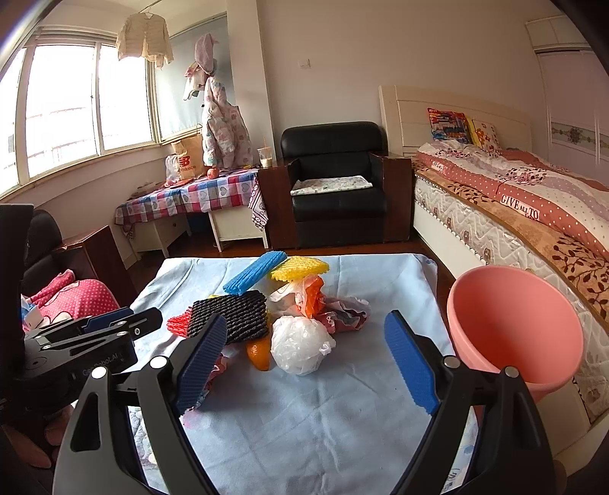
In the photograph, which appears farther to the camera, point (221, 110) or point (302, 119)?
point (302, 119)

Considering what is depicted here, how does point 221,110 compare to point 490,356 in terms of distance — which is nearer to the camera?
point 490,356

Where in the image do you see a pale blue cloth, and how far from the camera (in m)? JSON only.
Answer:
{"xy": [343, 411], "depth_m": 0.180}

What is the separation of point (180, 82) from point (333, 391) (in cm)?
266.2

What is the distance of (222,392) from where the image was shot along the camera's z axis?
20.9 cm

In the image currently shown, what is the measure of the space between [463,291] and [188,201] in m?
1.59

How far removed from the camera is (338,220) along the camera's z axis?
137.7cm

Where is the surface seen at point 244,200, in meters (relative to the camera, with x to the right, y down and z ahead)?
(-0.384, -0.320, 1.426)

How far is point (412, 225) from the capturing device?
142.6 cm

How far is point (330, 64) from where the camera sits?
1520 millimetres

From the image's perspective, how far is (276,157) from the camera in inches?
73.34

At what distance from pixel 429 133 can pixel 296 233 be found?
137.6 centimetres

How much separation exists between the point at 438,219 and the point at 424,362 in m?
1.16

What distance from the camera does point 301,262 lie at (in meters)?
0.29

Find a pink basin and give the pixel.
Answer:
(514,328)

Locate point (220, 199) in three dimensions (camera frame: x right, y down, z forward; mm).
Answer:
(-554, -333, 1427)

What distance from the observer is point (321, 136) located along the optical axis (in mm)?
1669

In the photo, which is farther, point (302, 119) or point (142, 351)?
point (302, 119)

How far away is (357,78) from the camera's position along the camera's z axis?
5.088 ft
